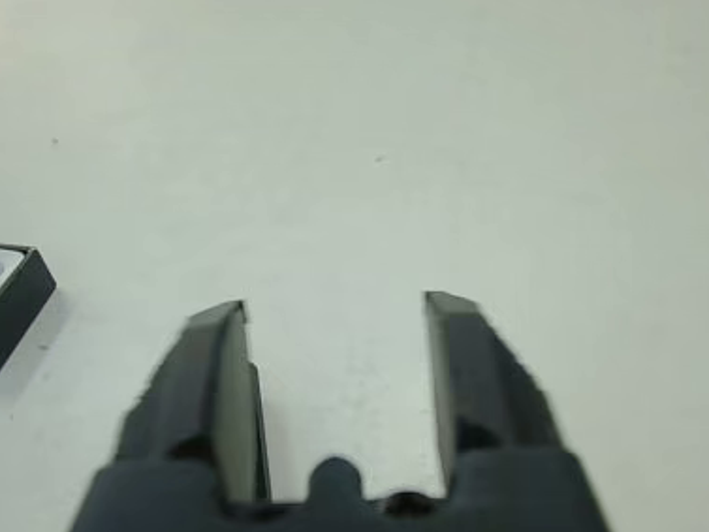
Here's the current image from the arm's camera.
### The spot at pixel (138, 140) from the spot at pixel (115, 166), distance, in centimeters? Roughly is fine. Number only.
3

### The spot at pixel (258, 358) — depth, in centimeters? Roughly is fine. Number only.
21

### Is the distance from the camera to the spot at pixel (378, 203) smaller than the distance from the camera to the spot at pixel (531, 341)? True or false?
False.

